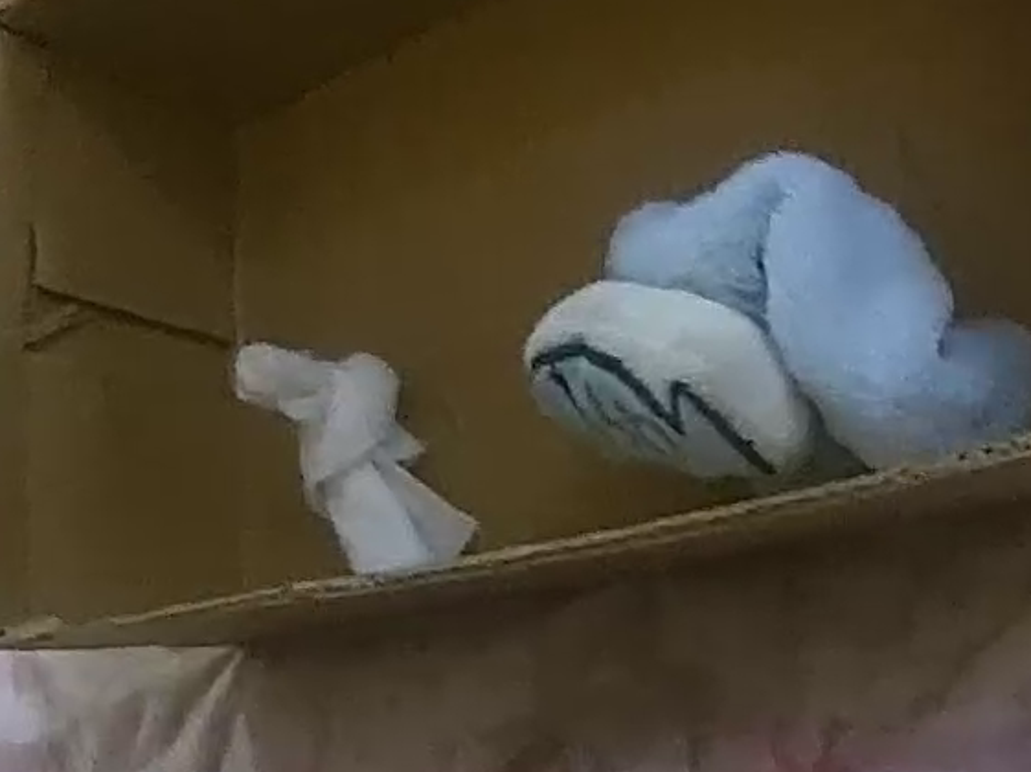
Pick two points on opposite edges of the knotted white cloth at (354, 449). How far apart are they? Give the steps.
True span ≈ 3.1 cm
Opposite edges: (301, 483), (399, 421)
Span in the image = √((399 - 301)² + (483 - 421)²) = 116 px
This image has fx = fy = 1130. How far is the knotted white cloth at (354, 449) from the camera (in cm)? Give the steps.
Depth = focal length × true span / span in the image = 1130 × 3.1 / 116 = 30.2 cm
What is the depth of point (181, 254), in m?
0.33
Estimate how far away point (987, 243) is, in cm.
24.2
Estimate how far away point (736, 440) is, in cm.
19.4
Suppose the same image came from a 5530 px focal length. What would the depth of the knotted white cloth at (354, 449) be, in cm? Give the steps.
Depth = focal length × true span / span in the image = 5530 × 3.1 / 116 = 147.8 cm
